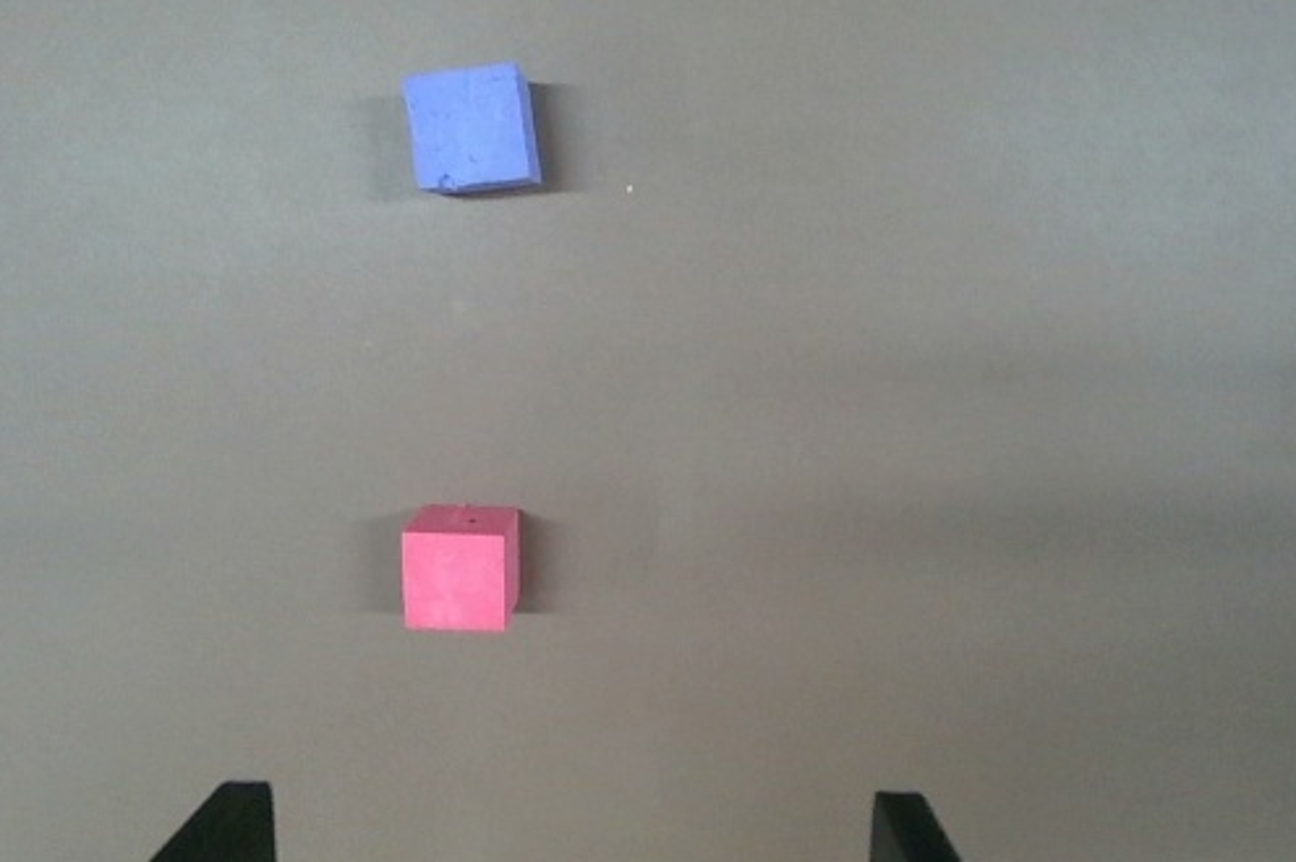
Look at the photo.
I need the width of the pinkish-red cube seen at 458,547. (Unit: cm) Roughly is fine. Roughly 7 centimetres.
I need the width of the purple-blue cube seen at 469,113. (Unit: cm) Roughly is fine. Roughly 6 centimetres.
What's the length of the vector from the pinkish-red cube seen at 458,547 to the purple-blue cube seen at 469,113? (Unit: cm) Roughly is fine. It's about 24 centimetres.
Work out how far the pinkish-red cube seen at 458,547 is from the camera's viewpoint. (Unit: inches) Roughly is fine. It's 23 inches away.
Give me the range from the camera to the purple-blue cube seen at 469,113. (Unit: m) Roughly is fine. Looks like 0.53 metres.
